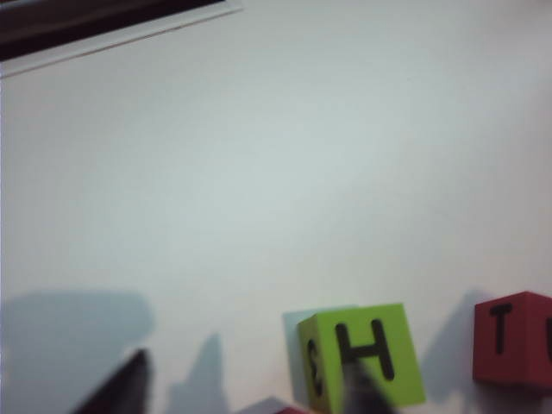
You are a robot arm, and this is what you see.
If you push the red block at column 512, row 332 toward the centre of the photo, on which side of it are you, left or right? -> Right
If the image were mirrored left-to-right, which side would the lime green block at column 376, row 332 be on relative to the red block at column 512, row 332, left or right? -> Right
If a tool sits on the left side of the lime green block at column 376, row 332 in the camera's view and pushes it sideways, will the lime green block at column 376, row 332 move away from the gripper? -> Yes
